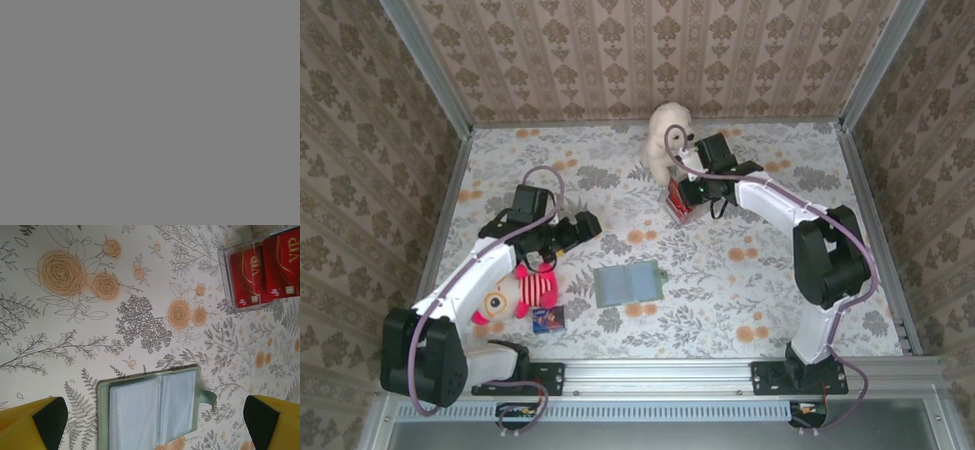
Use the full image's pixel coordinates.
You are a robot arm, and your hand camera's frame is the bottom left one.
Along the camera's viewing axis, the credit cards @ (260, 271) is 0.277 m out.
Measured in 3D, the distance from the point at (211, 233) to the credit cards @ (260, 271) is 0.096 m.
Seen from the camera, the point at (100, 316) lies at a depth of 0.188 m.
Measured in 3D, the distance from the point at (100, 316) to the point at (48, 236) is 0.081 m.
Between the point at (28, 388) and the point at (293, 286), the nearer to the camera turns out to be the point at (28, 388).
